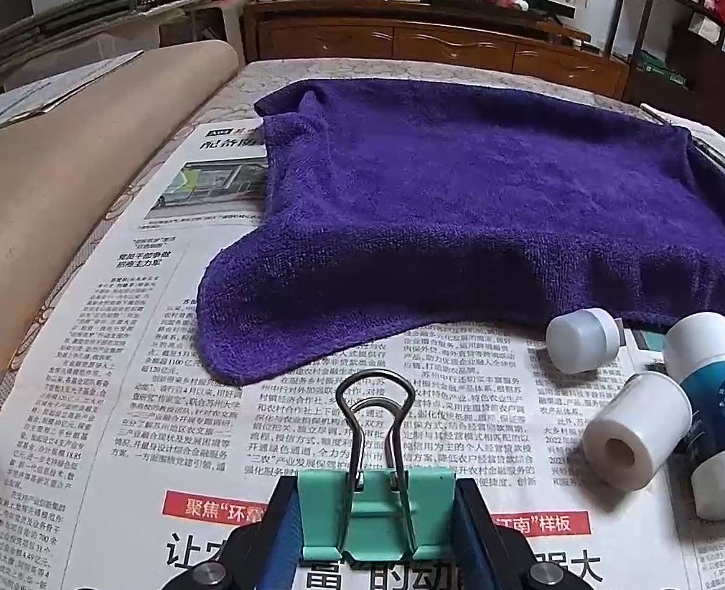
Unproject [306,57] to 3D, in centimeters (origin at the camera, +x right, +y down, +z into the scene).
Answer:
(-26.2, -111.8, 184.3)

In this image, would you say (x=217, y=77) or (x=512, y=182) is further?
(x=217, y=77)

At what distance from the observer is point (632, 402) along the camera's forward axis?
0.381 ft

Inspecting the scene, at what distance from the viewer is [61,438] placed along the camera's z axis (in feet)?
0.421

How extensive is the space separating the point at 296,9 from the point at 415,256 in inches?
81.31

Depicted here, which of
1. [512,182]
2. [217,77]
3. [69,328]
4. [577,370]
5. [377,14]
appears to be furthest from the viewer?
[377,14]

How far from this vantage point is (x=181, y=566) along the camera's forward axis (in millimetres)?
101

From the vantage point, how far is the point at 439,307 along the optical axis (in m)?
0.167

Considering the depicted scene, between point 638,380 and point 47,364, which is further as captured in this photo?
point 47,364

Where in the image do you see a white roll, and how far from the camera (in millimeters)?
(634, 432), 107 millimeters

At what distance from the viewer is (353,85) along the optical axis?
0.299 m

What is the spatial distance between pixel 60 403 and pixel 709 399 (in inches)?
9.44

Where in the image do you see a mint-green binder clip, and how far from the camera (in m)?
(375, 514), 0.102 m

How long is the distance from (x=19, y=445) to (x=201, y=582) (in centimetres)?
12.2

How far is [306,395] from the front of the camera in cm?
14.6

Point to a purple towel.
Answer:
[456,223]

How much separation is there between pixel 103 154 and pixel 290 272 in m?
0.187

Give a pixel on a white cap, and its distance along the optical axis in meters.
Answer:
(583, 339), 0.142 meters

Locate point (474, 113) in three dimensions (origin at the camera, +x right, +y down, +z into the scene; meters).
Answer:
(0.083, -0.142, 0.313)

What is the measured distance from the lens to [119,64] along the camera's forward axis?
39.2 centimetres

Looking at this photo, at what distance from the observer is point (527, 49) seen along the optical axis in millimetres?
1766
